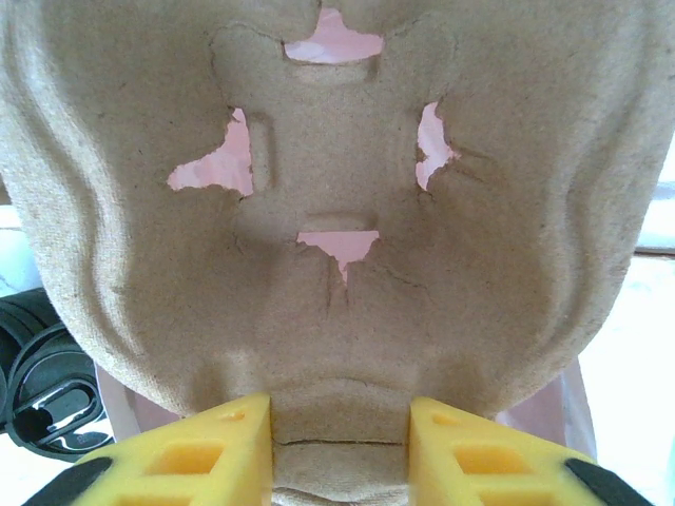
How far away does point 637,129 sit from the point where this was shot in centimetres? Round it.
7 cm
I need to know which is nearer the camera, the black lid located at 42,390 or point 442,35.
point 442,35
distance camera point 20,84
Measure in centimetres. Round it.
6 cm
